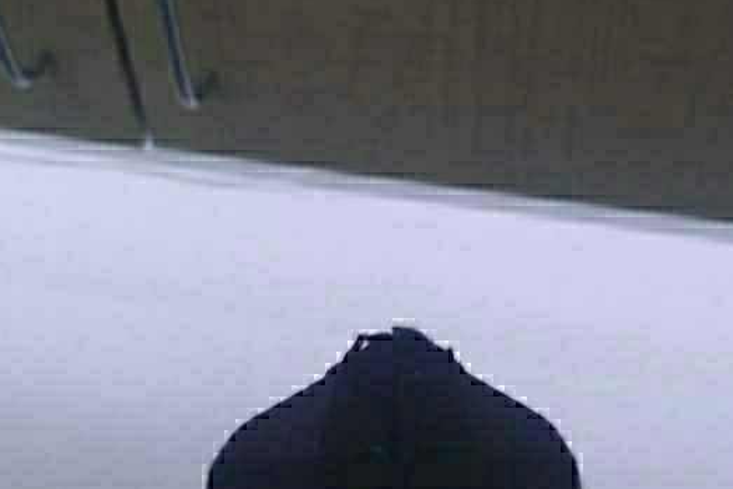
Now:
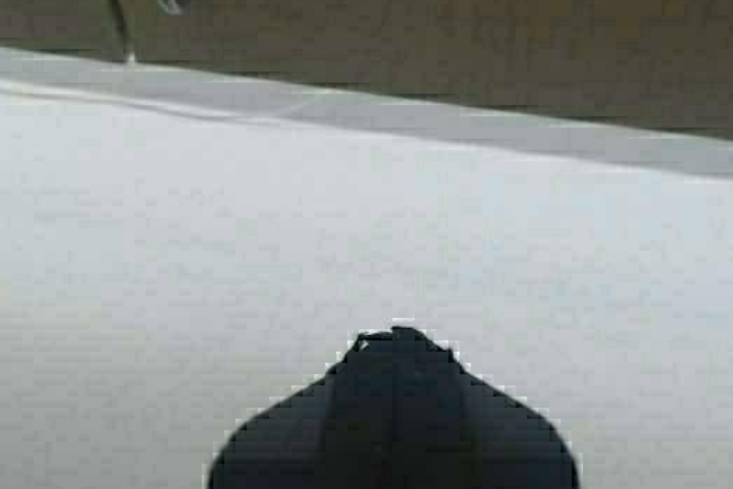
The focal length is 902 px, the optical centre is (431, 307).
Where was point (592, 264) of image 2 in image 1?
[592, 327]
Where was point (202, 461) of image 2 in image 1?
out of view
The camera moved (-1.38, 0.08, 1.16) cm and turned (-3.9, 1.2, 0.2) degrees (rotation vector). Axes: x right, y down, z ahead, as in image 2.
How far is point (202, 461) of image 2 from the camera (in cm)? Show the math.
Same point in image 1: out of view, so can't triangulate
Depth ≈ 58.9 cm
